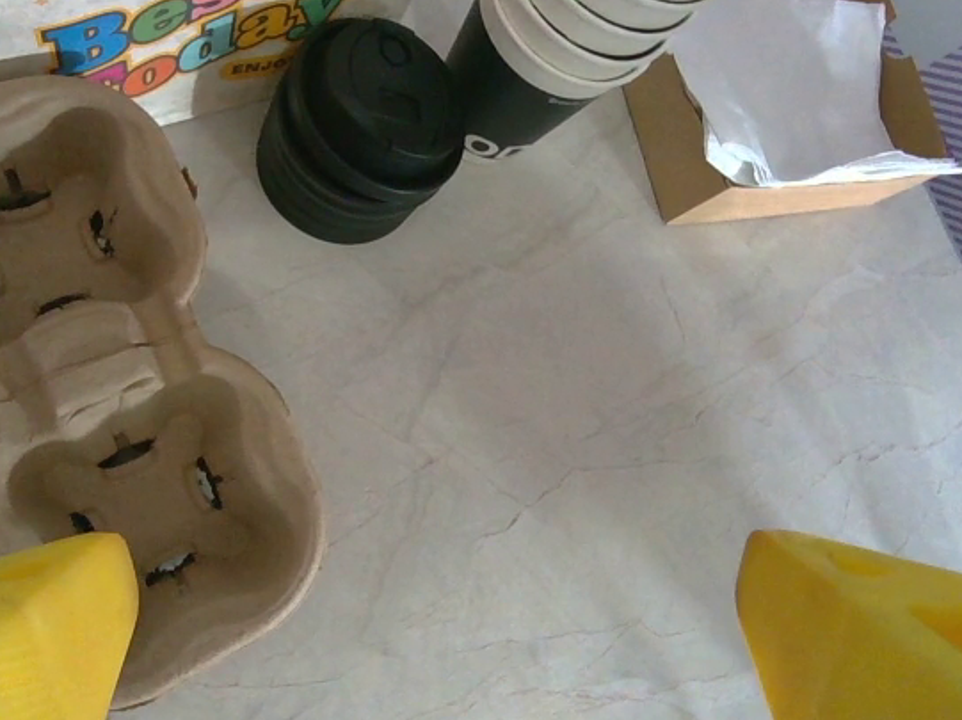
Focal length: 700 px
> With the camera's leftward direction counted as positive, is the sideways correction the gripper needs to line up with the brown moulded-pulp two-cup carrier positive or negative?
Positive
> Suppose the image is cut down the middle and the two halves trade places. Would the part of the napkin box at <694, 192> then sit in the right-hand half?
No
